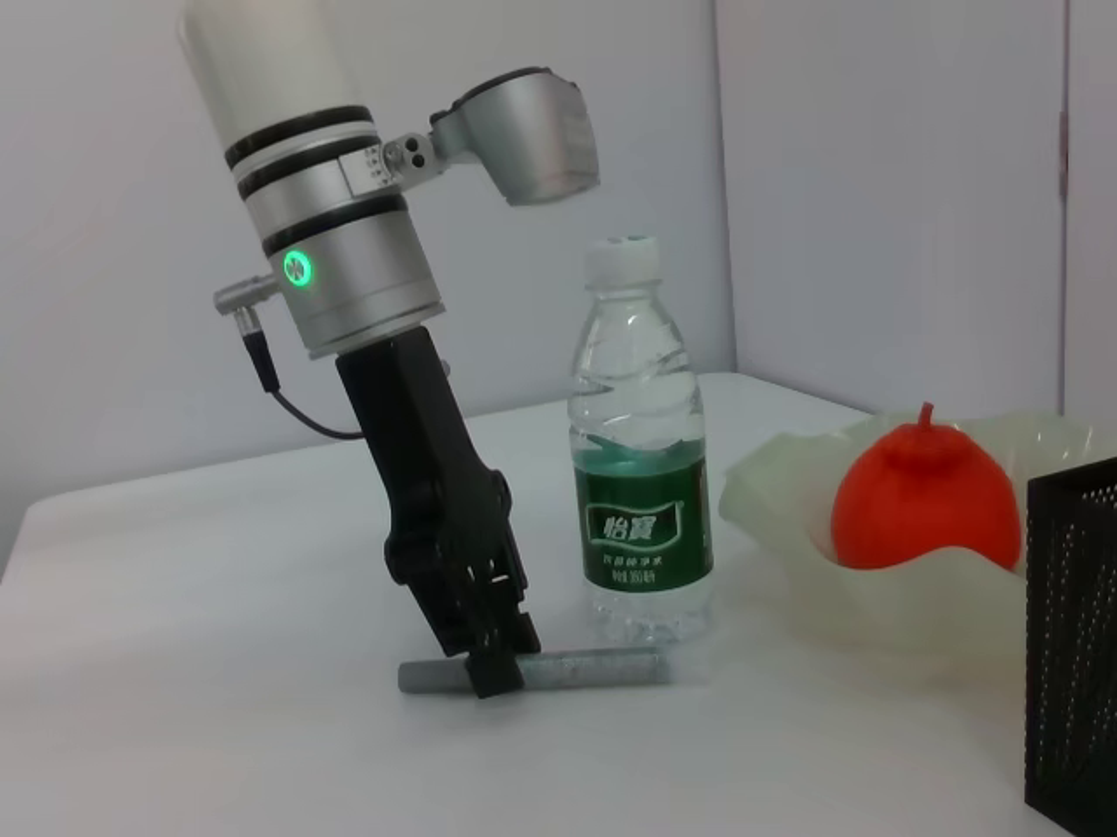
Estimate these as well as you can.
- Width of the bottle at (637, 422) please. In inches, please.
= 2.3
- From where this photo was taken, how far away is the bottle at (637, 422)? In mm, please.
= 442
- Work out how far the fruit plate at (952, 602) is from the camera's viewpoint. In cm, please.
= 40.3
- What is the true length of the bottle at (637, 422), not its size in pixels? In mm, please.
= 178
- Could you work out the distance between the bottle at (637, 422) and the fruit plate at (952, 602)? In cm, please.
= 14.0
